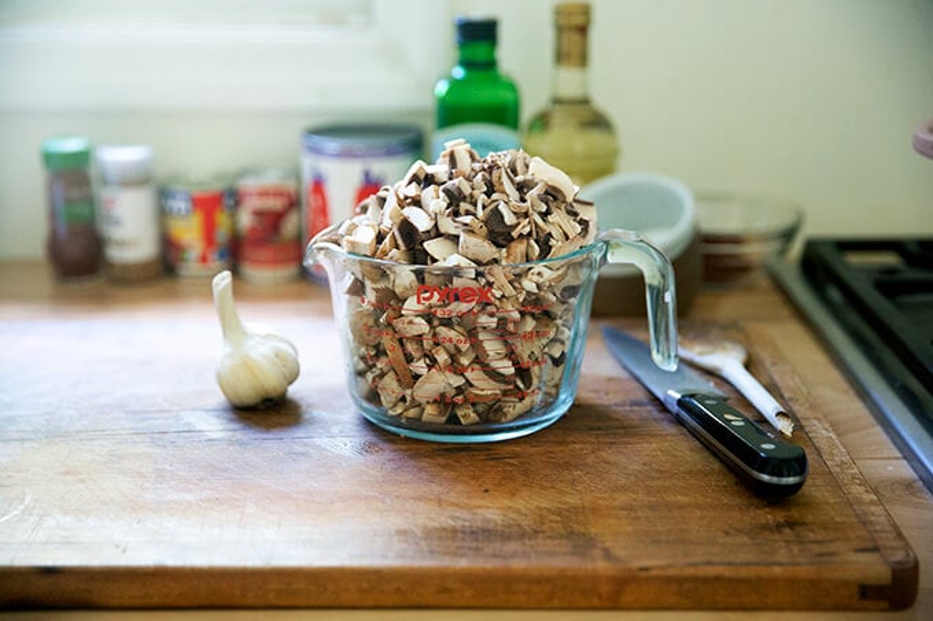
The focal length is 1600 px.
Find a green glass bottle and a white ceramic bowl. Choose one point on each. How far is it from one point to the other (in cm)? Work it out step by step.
Green glass bottle: at (476, 93), depth: about 123.6 cm
White ceramic bowl: at (656, 225), depth: about 122.3 cm
Offset across the image: about 17.1 cm
Depth offset = 123.6 - 122.3 = 1.3 cm
Total distance = sqrt(offset across the image^2 + depth offset^2) = sqrt(17.1^2 + 1.3^2) = 17.1 cm
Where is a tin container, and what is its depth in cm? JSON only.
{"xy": [350, 167], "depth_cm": 123.9}
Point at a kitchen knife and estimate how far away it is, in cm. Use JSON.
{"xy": [715, 420], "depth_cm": 98.5}
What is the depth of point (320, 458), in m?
0.990
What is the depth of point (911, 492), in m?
0.980
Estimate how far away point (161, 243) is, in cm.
131.7
